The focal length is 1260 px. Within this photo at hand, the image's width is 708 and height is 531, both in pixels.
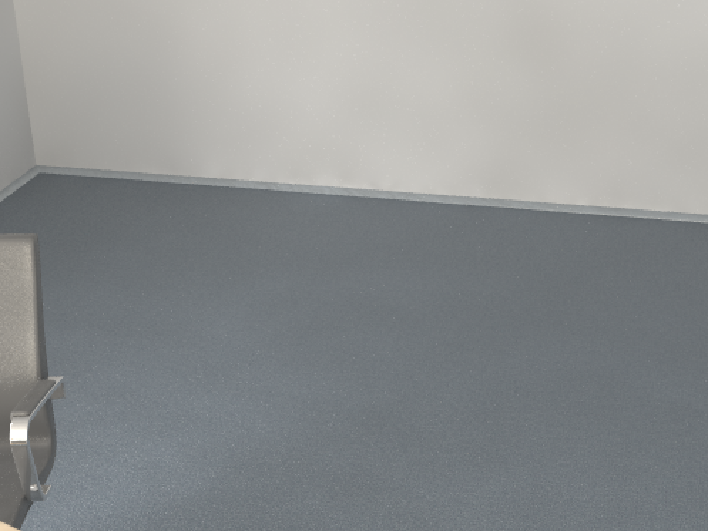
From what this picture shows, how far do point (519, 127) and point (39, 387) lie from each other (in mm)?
3406

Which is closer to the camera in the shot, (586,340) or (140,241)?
(586,340)

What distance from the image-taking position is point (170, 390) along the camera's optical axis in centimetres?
457

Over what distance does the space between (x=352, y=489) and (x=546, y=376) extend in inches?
39.3

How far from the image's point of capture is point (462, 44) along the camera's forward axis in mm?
5887

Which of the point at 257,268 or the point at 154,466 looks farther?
the point at 257,268

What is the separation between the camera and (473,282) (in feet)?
17.6

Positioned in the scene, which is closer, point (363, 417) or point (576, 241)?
point (363, 417)

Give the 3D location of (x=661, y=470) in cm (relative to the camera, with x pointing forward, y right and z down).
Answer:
(404, 100, 66)

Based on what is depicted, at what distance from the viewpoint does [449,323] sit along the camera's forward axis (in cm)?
502

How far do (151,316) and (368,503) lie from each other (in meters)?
1.58

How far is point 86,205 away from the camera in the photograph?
20.5 ft

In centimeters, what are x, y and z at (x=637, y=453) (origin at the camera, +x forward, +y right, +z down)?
(413, 94, 62)

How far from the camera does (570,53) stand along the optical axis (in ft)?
19.0

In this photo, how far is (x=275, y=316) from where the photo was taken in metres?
5.10

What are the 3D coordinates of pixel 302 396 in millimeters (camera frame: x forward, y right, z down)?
(4515, -183, 470)

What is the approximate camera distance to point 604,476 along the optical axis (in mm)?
4016

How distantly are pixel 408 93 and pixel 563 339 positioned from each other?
1.70m

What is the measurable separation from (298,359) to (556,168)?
190 cm

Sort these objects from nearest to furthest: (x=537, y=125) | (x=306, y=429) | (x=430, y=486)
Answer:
(x=430, y=486), (x=306, y=429), (x=537, y=125)

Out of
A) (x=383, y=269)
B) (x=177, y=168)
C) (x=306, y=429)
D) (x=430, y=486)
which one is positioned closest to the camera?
(x=430, y=486)

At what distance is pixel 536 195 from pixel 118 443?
8.73ft

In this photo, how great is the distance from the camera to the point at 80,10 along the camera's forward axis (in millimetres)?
6280
